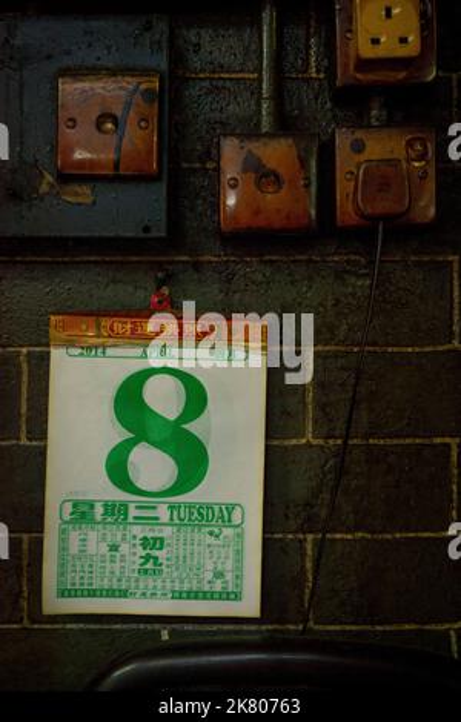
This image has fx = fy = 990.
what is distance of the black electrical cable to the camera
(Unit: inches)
33.7 in
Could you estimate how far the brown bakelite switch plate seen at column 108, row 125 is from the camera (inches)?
32.4 in
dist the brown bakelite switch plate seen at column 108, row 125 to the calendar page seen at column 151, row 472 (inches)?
11.7 in
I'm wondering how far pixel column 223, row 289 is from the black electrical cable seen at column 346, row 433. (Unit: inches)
6.5 in
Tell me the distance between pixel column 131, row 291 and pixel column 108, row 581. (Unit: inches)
9.9 in
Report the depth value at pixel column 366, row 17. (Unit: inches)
31.9 in
